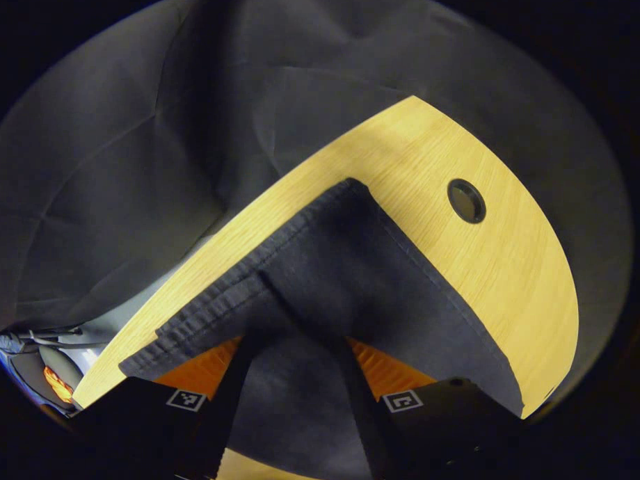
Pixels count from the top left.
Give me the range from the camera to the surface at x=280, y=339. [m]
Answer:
Maybe 0.131 m.
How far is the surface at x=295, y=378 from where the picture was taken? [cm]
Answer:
Roughly 12.2 cm from the viewpoint.
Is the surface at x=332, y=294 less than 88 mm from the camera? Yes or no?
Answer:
no
